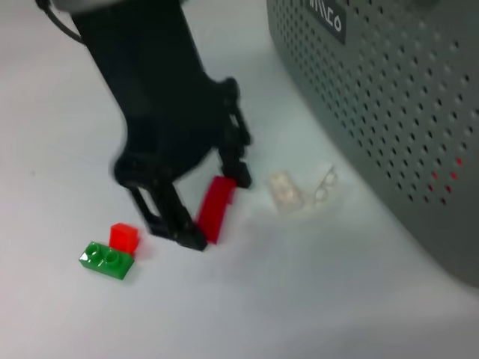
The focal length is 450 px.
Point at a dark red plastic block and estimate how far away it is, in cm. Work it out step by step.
Pixel: (218, 197)
Endpoints: (202, 204), (224, 212)
Apparent size = √((224 - 202)² + (212 - 204)²) = 23 px
Physical size ≈ 1.6 cm
Distance from the camera = focal length × physical size / apparent size = 450 × 1.6 / 23 = 31.3 cm
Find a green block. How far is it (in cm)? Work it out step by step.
Pixel: (100, 258)
Endpoints: (84, 252), (129, 268)
Apparent size = √((129 - 84)² + (268 - 252)²) = 48 px
Physical size ≈ 3.1 cm
Distance from the camera = focal length × physical size / apparent size = 450 × 3.1 / 48 = 29.1 cm
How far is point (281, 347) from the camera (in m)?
0.256
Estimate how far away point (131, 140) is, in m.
0.225
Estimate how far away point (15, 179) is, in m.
0.367
